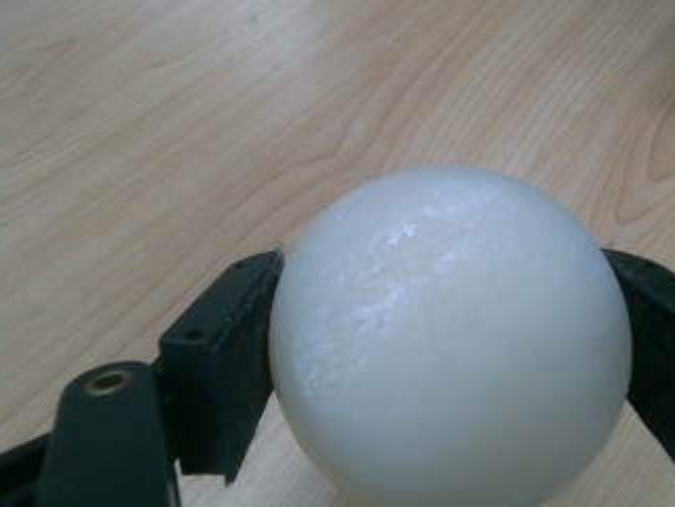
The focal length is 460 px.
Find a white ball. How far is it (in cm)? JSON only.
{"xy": [452, 341], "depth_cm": 6.9}
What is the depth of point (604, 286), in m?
0.078
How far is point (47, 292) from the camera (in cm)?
18.2
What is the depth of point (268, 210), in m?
0.196
